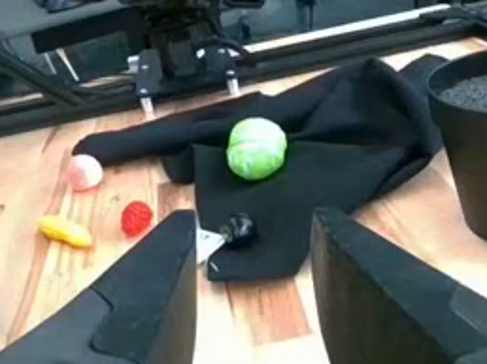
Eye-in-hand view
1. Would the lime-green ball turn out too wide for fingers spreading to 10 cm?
no
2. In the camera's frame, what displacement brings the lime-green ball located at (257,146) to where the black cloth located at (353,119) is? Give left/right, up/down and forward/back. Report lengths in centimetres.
8.7 cm right, 2.2 cm up, 3.4 cm forward
